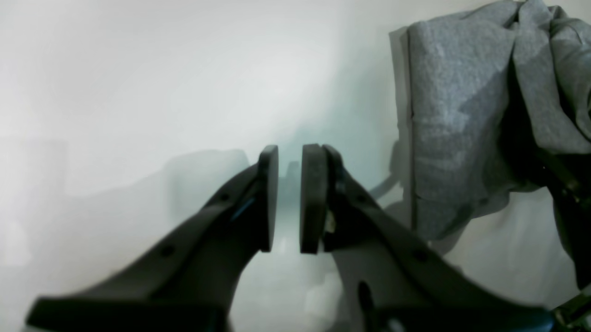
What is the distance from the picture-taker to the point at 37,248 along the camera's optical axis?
12.3 centimetres

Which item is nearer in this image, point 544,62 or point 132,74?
point 132,74

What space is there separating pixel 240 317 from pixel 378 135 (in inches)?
6.65

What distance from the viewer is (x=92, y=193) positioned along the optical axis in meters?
0.129

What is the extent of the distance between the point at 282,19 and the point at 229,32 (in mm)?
34

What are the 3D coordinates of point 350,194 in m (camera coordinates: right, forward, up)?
(0.017, 0.087, -0.009)

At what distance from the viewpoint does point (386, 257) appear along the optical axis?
2.51 inches

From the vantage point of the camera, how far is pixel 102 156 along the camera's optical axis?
12.8cm

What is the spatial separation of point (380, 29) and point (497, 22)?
3.79 inches

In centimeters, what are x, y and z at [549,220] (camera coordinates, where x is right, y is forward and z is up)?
(35.5, 35.2, -7.4)

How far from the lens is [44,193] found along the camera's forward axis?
12.1 centimetres

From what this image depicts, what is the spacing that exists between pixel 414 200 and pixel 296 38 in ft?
0.551

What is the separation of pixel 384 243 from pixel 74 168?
14.9cm

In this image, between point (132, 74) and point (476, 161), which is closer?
point (132, 74)

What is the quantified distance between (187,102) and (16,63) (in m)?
0.072

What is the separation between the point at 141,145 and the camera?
0.440 ft

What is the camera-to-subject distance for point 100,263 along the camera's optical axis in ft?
0.444

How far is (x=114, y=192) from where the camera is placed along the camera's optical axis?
0.435 feet

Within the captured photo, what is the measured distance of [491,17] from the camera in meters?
0.191

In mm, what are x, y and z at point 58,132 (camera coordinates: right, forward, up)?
(-117, 119, 18)

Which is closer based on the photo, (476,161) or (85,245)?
(85,245)
